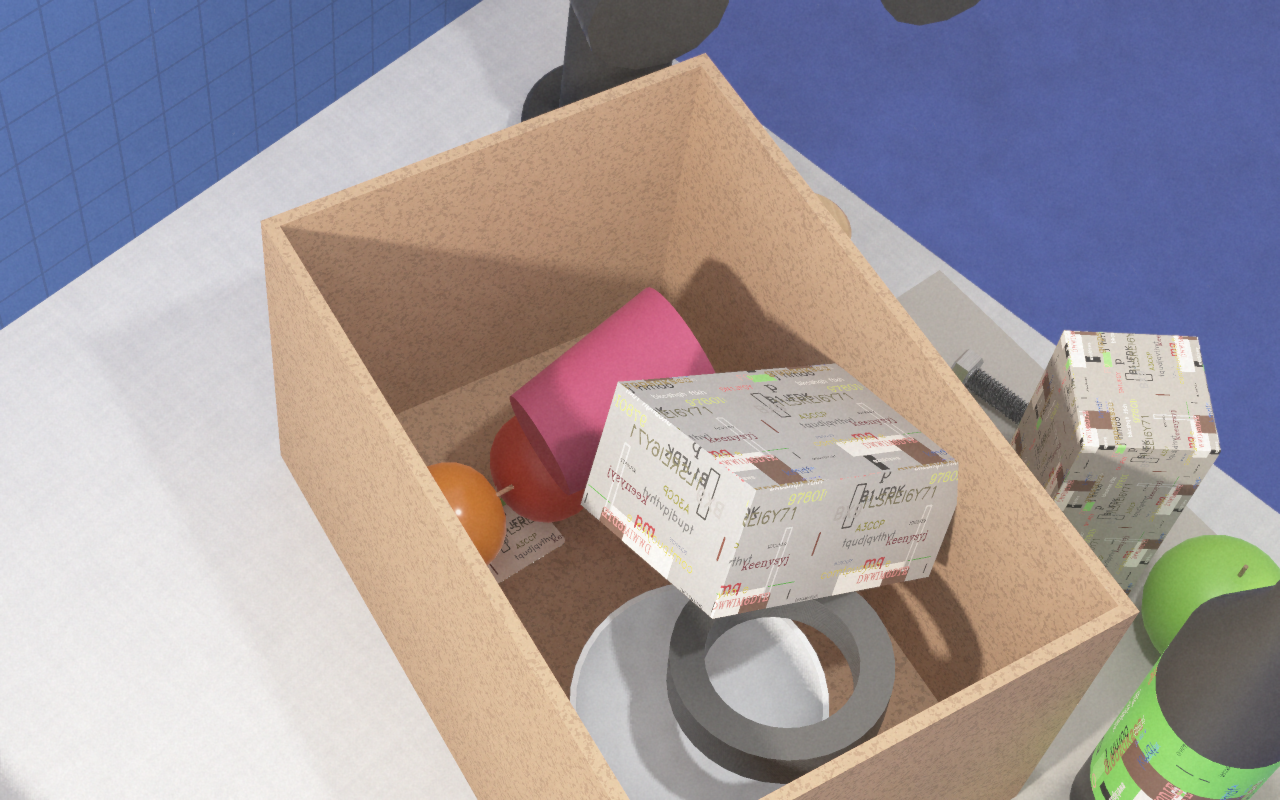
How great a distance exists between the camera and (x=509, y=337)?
1.20 meters

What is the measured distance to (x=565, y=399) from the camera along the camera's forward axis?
3.485 feet

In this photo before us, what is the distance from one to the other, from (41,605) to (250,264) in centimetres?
25.7

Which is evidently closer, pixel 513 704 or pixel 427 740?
pixel 513 704

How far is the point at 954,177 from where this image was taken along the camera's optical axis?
7.437ft

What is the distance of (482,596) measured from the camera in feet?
2.97

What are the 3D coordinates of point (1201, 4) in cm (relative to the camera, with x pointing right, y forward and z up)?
(68.2, 246.0, 48.0)

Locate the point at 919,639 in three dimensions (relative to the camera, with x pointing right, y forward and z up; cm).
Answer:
(15.5, 112.3, -13.3)

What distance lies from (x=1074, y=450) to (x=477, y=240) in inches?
13.26

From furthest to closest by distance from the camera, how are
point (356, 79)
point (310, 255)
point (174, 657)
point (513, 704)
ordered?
1. point (356, 79)
2. point (174, 657)
3. point (310, 255)
4. point (513, 704)

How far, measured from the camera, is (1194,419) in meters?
1.02

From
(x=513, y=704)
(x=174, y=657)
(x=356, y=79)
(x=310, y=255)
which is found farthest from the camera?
(x=356, y=79)

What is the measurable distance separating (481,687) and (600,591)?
18.7 centimetres

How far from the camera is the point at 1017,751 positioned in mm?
1022

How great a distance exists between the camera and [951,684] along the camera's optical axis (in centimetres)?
111.0

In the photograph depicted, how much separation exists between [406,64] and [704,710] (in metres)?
0.57

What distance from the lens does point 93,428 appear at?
117.8cm

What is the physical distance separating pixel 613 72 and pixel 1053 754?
18.66 inches

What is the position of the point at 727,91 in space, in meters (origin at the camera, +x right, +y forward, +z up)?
(0.047, 1.076, 0.164)

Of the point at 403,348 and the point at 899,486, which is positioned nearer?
the point at 899,486

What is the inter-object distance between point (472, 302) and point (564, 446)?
0.13 m

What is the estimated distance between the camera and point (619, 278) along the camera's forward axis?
1215 millimetres
